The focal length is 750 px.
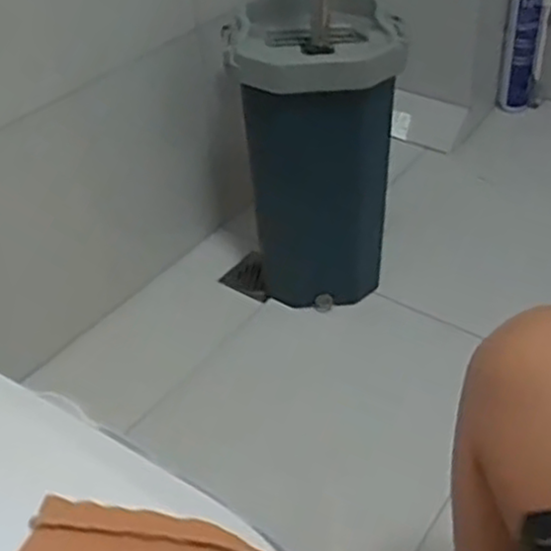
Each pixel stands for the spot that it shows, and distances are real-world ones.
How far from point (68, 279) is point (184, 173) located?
11.76 inches

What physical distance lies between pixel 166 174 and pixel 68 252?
0.237 meters

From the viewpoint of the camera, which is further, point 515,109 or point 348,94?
point 515,109

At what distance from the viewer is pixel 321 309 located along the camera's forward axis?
1.284 m

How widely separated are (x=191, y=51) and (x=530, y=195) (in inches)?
32.75

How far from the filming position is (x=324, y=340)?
4.477 feet

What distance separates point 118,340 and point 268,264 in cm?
34.0

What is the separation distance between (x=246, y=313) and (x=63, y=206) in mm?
399

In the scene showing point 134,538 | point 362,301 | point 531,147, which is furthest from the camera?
point 531,147

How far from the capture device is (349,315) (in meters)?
1.306

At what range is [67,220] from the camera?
1410mm

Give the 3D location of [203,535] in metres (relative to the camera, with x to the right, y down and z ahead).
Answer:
(-0.039, 0.138, 0.420)

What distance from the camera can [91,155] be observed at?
1.378 metres

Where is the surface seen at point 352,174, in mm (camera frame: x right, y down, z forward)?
(118, -156, 1133)

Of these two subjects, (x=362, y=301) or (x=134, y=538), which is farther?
(x=362, y=301)

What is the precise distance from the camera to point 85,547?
41.2 cm

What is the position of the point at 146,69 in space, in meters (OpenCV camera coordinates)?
(-0.228, -0.366, 1.299)

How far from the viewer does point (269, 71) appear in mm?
984

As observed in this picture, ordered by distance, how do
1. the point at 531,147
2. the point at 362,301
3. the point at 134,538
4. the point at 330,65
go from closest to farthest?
the point at 134,538 → the point at 330,65 → the point at 362,301 → the point at 531,147

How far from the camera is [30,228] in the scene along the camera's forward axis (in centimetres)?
139.6

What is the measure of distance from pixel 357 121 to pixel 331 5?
24.4cm

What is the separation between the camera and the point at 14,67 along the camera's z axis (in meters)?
1.347

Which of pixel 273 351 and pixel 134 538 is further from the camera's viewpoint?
pixel 273 351
